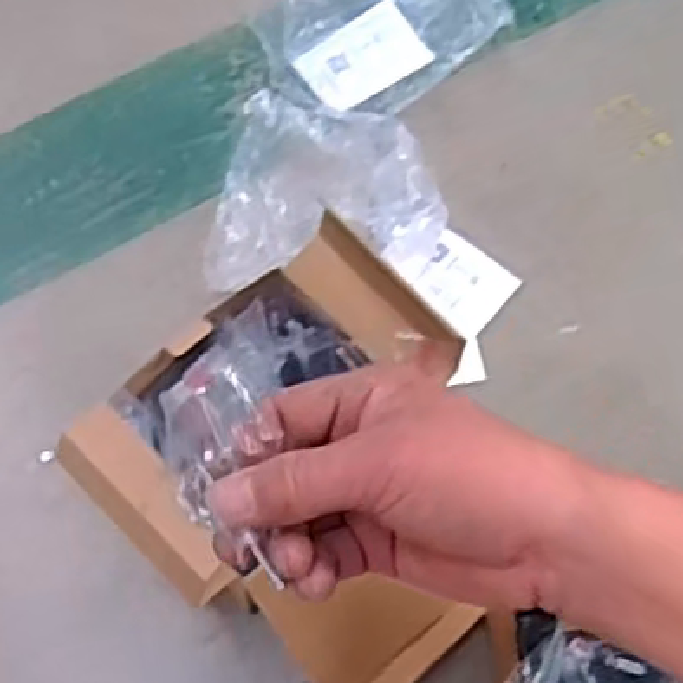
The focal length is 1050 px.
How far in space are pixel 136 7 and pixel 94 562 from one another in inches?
20.97

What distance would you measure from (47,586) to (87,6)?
55.2cm

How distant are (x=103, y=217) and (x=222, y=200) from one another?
0.11m

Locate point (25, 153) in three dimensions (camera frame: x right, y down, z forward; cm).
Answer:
(-27.3, -16.1, 90.3)

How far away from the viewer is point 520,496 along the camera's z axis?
361 mm

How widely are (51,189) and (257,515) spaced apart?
1.980 feet

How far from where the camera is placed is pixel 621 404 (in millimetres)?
852

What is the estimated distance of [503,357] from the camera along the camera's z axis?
0.85 m

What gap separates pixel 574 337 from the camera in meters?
0.86

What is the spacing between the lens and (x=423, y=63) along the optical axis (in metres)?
0.93

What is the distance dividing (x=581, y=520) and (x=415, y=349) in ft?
1.12

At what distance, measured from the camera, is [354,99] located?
918mm

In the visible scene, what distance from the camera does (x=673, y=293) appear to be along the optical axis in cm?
85.3

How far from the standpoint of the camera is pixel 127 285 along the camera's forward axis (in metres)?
0.84

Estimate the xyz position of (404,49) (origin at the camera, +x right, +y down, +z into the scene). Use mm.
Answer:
(53, -250, 931)

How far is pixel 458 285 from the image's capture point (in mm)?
863

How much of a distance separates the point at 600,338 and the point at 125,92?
46.0 centimetres

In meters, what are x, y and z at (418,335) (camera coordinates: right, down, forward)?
(0.049, -0.003, 0.687)
